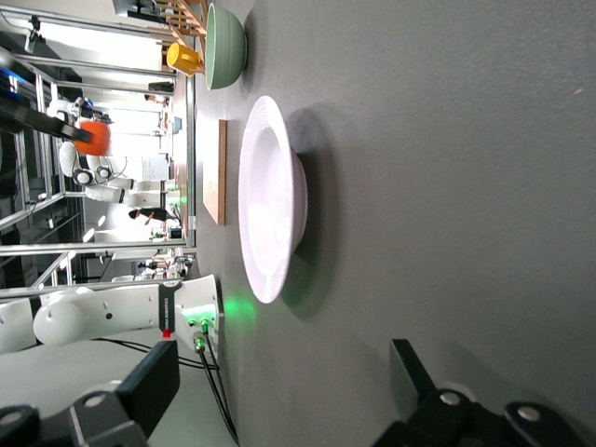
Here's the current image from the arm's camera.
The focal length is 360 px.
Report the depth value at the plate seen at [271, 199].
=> 42.6 centimetres
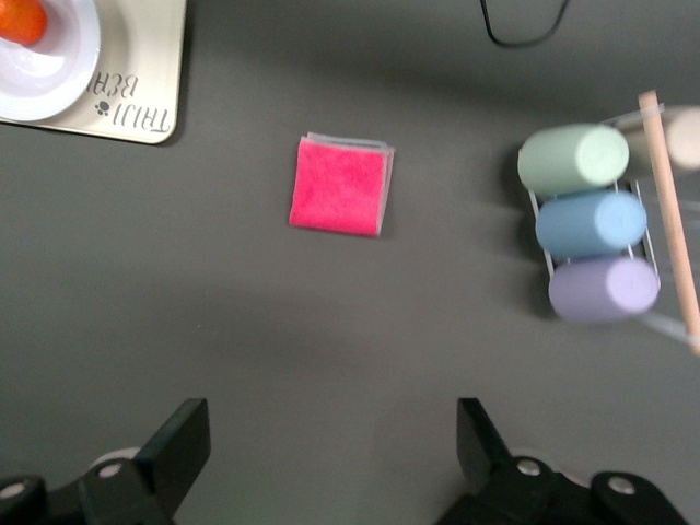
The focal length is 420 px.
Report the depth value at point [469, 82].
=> 53.6 centimetres
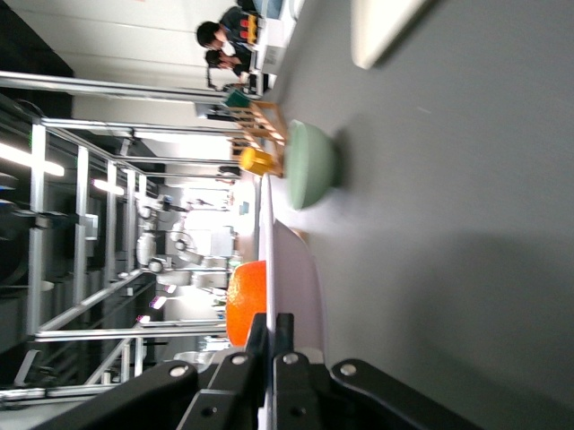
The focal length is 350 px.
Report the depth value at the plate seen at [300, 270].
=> 18.9 centimetres
